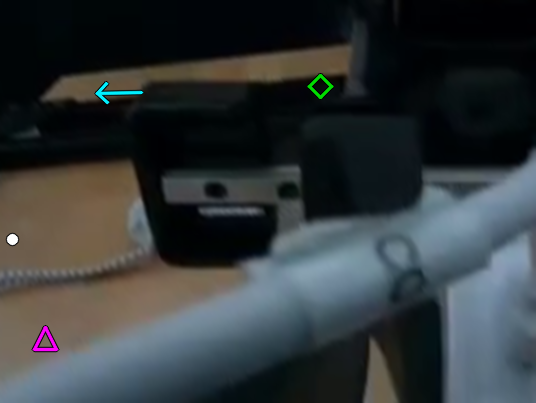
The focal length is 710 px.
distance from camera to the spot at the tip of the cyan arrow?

700 mm.

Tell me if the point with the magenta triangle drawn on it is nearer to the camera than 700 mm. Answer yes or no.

Yes.

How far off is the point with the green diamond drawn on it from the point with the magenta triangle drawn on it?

294 mm.

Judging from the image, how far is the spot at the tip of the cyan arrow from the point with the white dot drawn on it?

209 mm.

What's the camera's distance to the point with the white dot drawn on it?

534 mm.

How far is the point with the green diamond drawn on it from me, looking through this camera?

609 mm.

